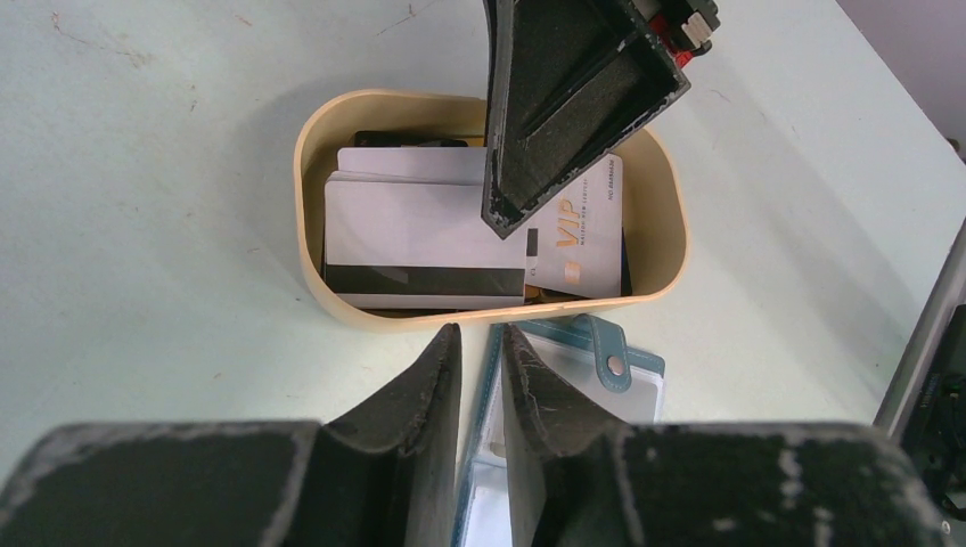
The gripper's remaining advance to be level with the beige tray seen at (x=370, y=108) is 11.2 centimeters.
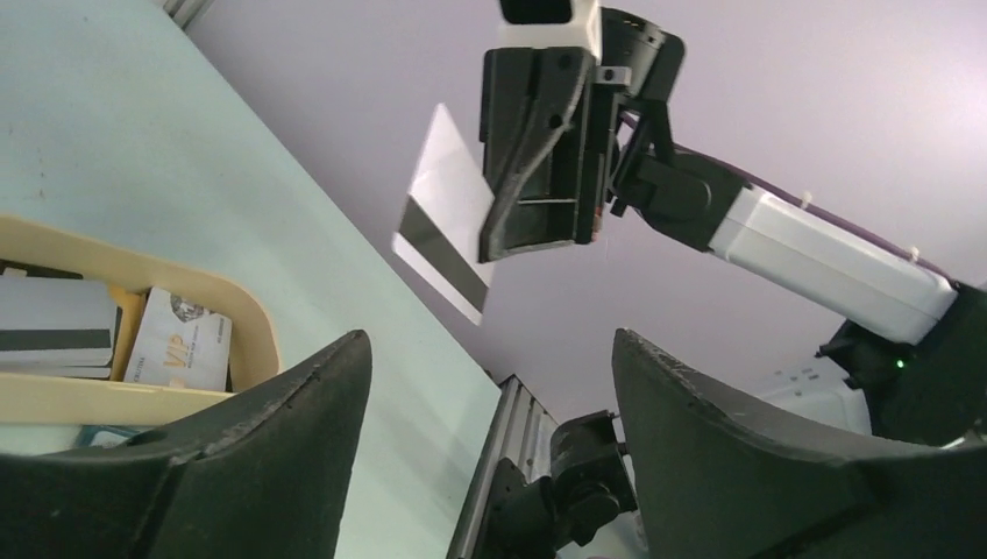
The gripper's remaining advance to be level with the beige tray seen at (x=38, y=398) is 2.3 centimeters.
